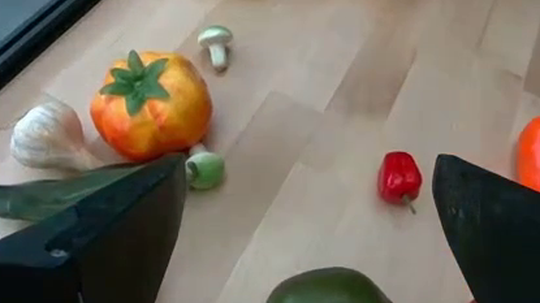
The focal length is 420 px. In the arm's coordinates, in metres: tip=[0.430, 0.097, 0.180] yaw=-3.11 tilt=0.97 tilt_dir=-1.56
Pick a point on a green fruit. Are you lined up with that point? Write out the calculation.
Green fruit: at (328, 298)
Where the gripper would land if lowered vertically: (287, 293)
Offset right in the image ≈ 0.022 m
Offset up in the image ≈ -0.004 m
Image right, in the arm's axes = (cos(yaw), sin(yaw)) = (cos(-3.11), sin(-3.11)) = (-1.000, -0.032)
Image up, in the arm's axes = (-sin(yaw), cos(yaw)) = (0.032, -1.000)
Move = offset right × image right + offset up × image up = 0.022 × (-1.000, -0.032) + (-0.004) × (0.032, -1.000) = (-0.022, 0.003) m
Target = tip + move = (0.430, 0.097) + (-0.022, 0.003) = (0.408, 0.100) m
Length of the move = √((-0.022)² + 0.003²) = 0.022 m
Lined up (within 0.02 m)? 0.022 ≥ 0.02, so no
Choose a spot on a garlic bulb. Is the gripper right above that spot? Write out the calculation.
Garlic bulb: at (47, 134)
Where the gripper would land if lowered vertically: (287, 293)
Offset right in the image ≈ -0.159 m
Offset up in the image ≈ 0.096 m
Image right, in the arm's axes = (cos(yaw), sin(yaw)) = (cos(-3.11), sin(-3.11)) = (-1.000, -0.032)
Image up, in the arm's axes = (-sin(yaw), cos(yaw)) = (0.032, -1.000)
Move = offset right × image right + offset up × image up = -0.159 × (-1.000, -0.032) + 0.096 × (0.032, -1.000) = (0.162, -0.091) m
Target = tip + move = (0.430, 0.097) + (0.162, -0.091) = (0.592, 0.006) m
Length of the move = √(0.162² + (-0.091)²) = 0.186 m
Lined up (within 0.02 m)? 0.186 ≥ 0.02, so no
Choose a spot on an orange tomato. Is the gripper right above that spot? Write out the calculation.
Orange tomato: at (151, 102)
Where the gripper would land if lowered vertically: (287, 293)
Offset right in the image ≈ -0.087 m
Offset up in the image ≈ 0.109 m
Image right, in the arm's axes = (cos(yaw), sin(yaw)) = (cos(-3.11), sin(-3.11)) = (-1.000, -0.032)
Image up, in the arm's axes = (-sin(yaw), cos(yaw)) = (0.032, -1.000)
Move = offset right × image right + offset up × image up = -0.087 × (-1.000, -0.032) + 0.109 × (0.032, -1.000) = (0.090, -0.106) m
Target = tip + move = (0.430, 0.097) + (0.090, -0.106) = (0.520, -0.009) m
Length of the move = √(0.090² + (-0.106)²) = 0.139 m
Lined up (within 0.02 m)? 0.139 ≥ 0.02, so no
